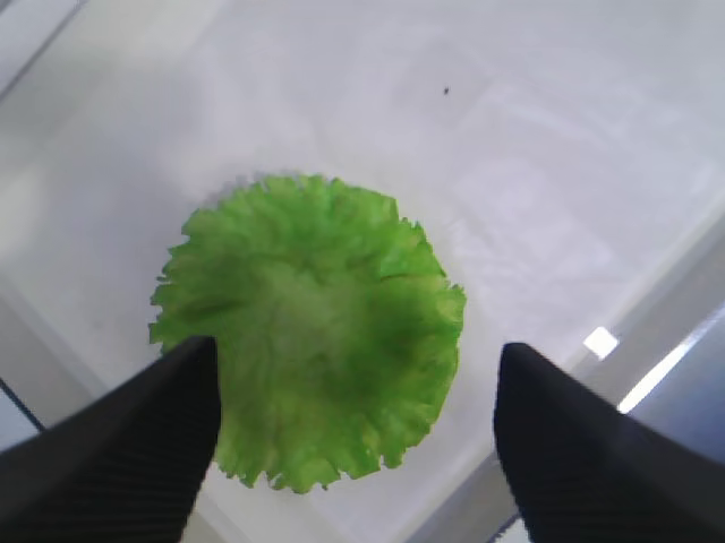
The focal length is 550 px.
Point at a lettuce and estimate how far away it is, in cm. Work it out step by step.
Pixel: (331, 308)
Edges: (238, 189), (388, 467)
Size in the image = sqrt((388 - 238)^2 + (467 - 189)^2) = 316 px
Physical size ≈ 12.0 cm
Distance from the camera = focal length * physical size / size in the image = 550 * 12.0 / 316 = 20.9 cm
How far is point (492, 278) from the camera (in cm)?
21.8
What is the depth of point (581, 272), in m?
0.213
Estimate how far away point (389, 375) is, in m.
0.198
